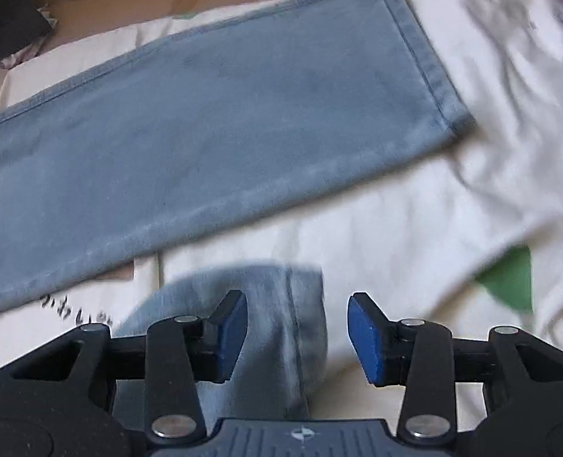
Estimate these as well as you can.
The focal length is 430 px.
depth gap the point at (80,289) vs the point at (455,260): 9.5 cm.
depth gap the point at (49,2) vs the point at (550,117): 38.5 cm.
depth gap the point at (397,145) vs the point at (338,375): 3.8 cm.
